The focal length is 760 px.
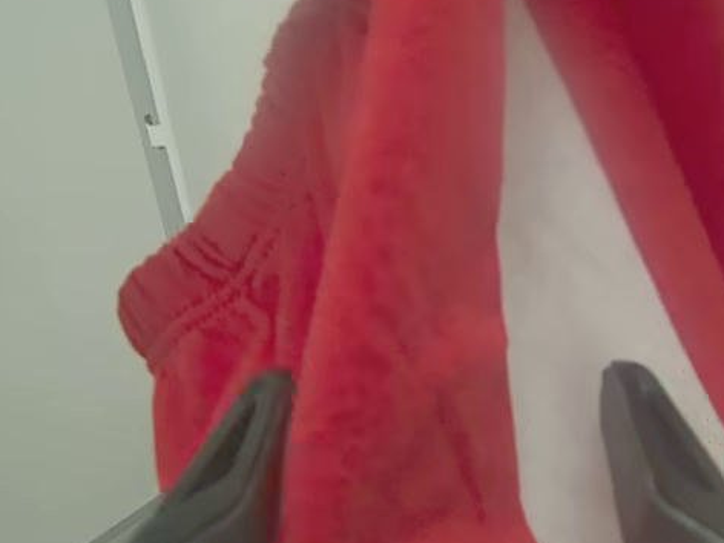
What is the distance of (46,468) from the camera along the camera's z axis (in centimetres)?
84.4

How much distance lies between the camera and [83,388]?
34.22 inches

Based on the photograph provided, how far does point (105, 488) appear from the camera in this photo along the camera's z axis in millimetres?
900

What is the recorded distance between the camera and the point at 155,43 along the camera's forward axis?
2.924 ft

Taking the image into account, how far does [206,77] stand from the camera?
0.865 meters

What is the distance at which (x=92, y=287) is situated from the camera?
0.865m

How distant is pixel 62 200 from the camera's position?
2.717 ft
